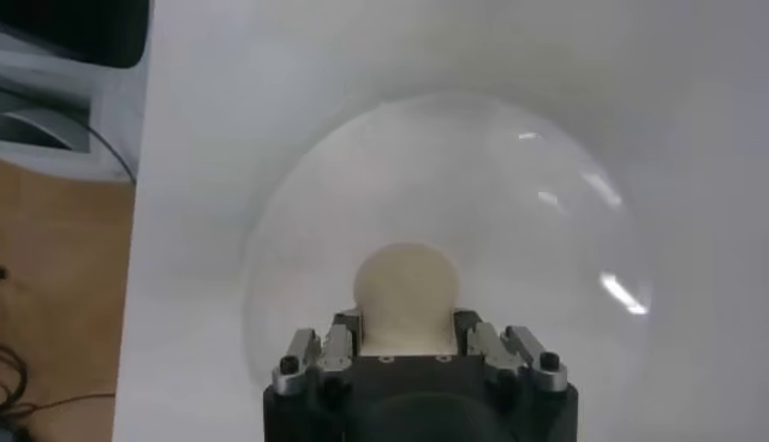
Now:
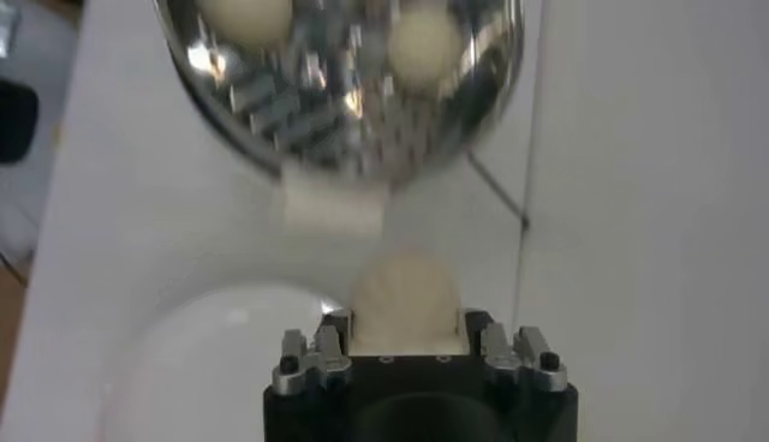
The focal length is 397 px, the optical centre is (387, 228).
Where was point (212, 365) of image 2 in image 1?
[387, 244]
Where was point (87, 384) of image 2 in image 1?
[224, 260]
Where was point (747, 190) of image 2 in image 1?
out of view
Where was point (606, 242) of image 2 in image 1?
out of view
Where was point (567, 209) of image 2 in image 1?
out of view
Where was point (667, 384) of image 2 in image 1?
out of view
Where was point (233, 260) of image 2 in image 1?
[412, 88]
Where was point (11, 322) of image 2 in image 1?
hidden
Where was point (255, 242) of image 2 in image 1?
[441, 62]
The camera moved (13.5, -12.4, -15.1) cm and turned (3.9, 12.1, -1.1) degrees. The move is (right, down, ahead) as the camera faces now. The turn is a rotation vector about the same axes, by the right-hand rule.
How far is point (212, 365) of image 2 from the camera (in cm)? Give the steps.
In image 1: (387, 244)
Lens distortion: small
With the camera's turn undone = (387, 244) rotated by (-3.9, -12.1, 1.1) degrees = (301, 271)
Shift in y = 271 - 365 = -94 px
Pixels from centre = 271 - 228 = 43 px
Depth = (focal length · move down - pixels from centre · move ahead) / shift = (397 · (-12.4) - 43 · (-15.1)) / (-94) = (-4922.8 - (-649.3)) / (-94) = -4273.5 / (-94) = 45.5 cm
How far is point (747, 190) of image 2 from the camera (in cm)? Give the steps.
In image 1: out of view, so can't triangulate
Depth by eye ≈ 74.2 cm
